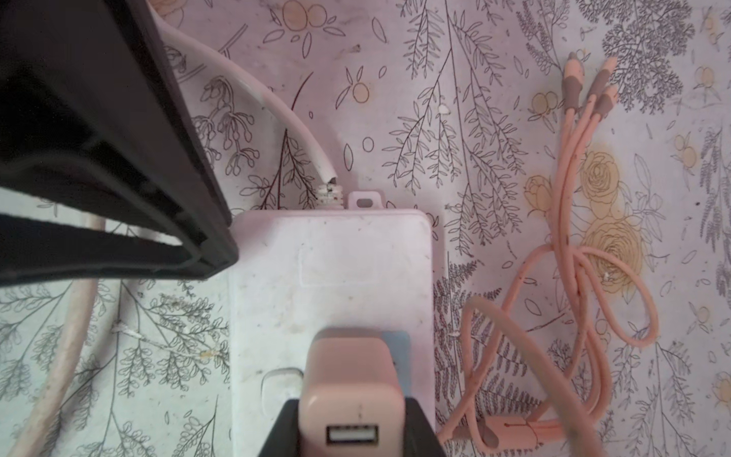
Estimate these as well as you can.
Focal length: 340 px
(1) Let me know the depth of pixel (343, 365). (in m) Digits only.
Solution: 0.089
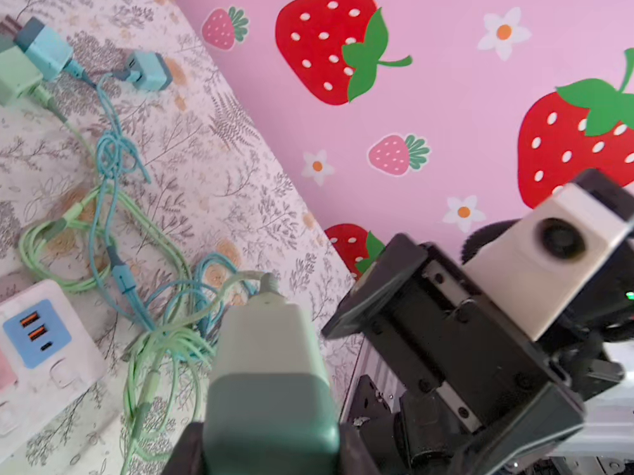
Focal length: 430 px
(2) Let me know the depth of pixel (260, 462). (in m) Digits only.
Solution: 0.084
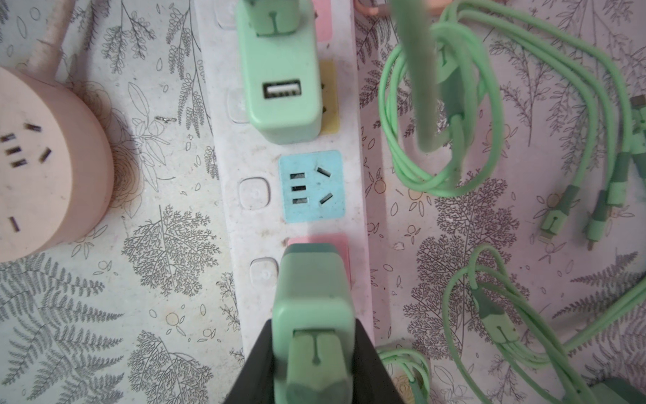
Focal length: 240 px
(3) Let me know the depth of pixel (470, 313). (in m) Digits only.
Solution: 0.180
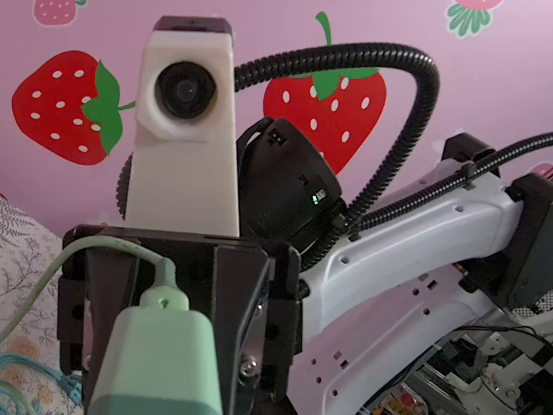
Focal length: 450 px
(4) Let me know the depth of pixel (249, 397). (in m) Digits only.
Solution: 0.188
